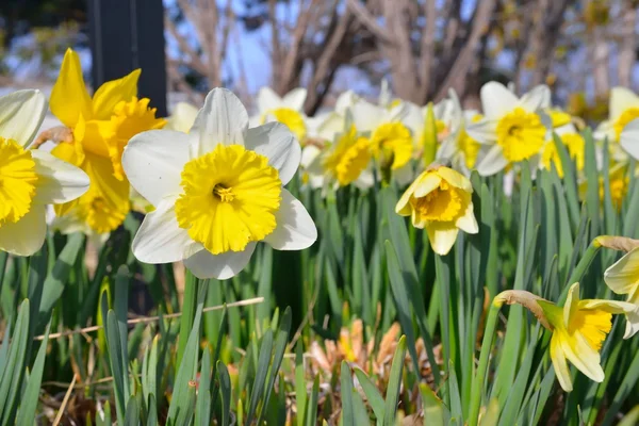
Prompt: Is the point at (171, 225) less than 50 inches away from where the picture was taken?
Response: yes

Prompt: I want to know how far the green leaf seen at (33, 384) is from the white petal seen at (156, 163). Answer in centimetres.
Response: That's roughly 13.6 centimetres.

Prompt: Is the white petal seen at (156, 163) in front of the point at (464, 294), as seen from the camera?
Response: yes

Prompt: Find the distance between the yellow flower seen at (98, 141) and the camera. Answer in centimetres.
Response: Its depth is about 55.2 centimetres.

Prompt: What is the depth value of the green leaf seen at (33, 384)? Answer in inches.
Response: About 21.1 inches from the camera.

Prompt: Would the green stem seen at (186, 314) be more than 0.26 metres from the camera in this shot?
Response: yes

